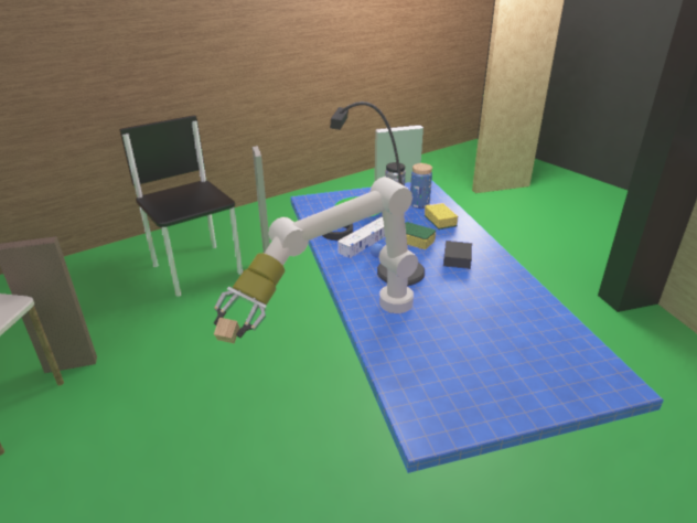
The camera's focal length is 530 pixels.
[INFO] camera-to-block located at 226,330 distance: 1.03 m
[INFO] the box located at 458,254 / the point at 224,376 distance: 1.42 m
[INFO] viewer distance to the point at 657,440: 2.10 m
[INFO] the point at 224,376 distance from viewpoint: 2.42 m
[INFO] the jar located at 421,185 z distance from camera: 1.70 m
